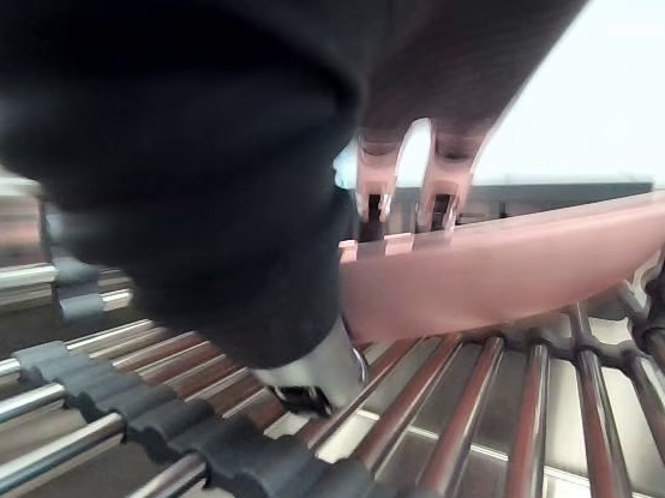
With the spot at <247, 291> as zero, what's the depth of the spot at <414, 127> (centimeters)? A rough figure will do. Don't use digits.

Three centimetres

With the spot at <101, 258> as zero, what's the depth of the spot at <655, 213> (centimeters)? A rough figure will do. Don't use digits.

Three centimetres

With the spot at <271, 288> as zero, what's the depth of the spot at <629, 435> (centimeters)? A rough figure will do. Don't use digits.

Two centimetres

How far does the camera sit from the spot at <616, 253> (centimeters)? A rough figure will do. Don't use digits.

Nine centimetres

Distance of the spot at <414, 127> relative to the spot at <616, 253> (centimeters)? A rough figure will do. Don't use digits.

Six centimetres

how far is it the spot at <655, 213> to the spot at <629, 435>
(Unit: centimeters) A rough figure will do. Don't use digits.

Five centimetres

